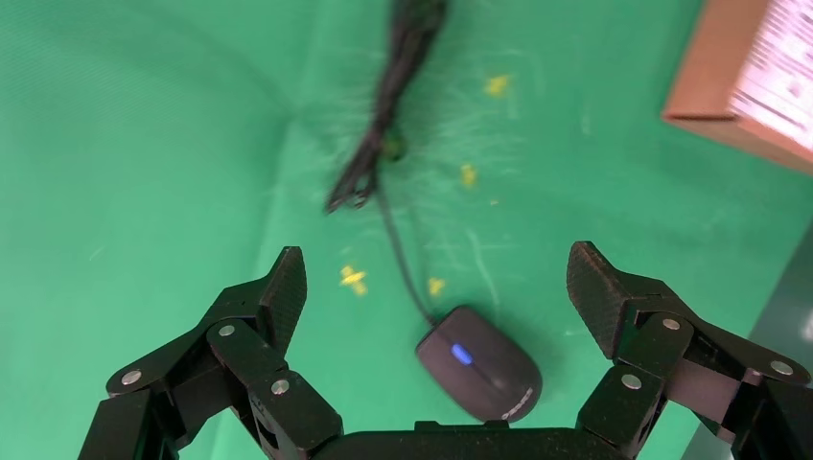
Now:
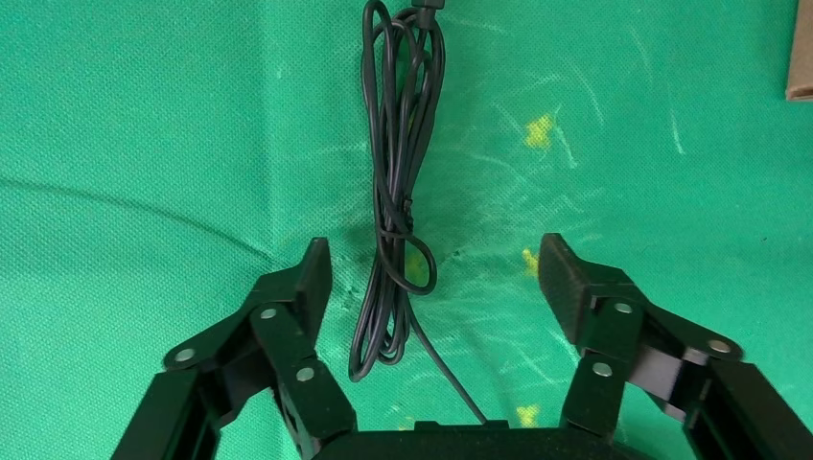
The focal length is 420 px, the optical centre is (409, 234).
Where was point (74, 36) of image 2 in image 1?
out of view
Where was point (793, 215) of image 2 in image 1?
[648, 201]
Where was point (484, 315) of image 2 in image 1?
[426, 202]
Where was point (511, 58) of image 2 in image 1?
[490, 29]
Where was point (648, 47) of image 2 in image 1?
[582, 52]
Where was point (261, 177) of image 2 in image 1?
[303, 54]
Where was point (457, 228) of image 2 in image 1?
[424, 134]
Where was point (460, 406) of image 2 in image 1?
[393, 262]
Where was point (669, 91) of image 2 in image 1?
[588, 87]
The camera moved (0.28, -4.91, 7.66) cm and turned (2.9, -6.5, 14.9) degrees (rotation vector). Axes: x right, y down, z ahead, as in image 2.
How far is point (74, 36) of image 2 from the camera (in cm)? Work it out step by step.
In image 1: out of view, so can't triangulate
Estimated depth ≈ 13.4 cm
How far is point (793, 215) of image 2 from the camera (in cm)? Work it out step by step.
In image 1: (648, 201)
Lens distortion: small
With the camera's turn undone = (648, 201) rotated by (-2.9, 6.5, -14.9) degrees = (698, 150)
Disparity in x = 698 - 793 = -95 px
Pixels from centre = 698 - 409 = 289 px
Depth = (focal length × move right - pixels from centre × move ahead) / disparity = (420 × 0.28 - 289 × 7.66) / (-95) = (117.6 - 2213.74) / (-95) = -2096.14 / (-95) = 22.1 cm
